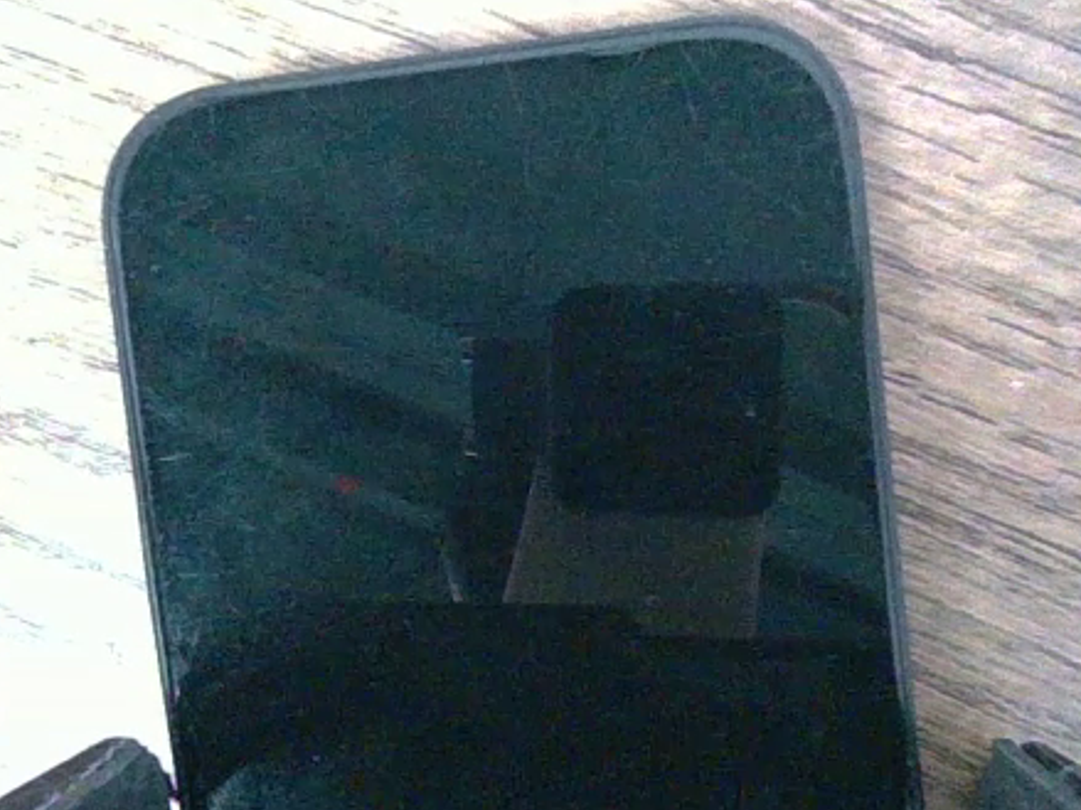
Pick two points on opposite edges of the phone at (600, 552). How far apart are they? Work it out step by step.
Actual size ≈ 7.2 cm
Edges: (150, 595), (891, 525)
Size in pixels = sqrt((891 - 150)^2 + (595 - 525)^2) = 744 px
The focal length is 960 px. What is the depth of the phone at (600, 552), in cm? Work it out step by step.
Depth = focal length * actual size / size in pixels = 960 * 7.2 / 744 = 9.3 cm
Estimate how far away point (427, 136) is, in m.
0.090
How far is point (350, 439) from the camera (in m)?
0.092
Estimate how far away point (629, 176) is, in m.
0.089
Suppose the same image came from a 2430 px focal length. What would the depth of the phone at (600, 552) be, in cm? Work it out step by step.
Depth = focal length * actual size / size in pixels = 2430 * 7.2 / 744 = 23.5 cm
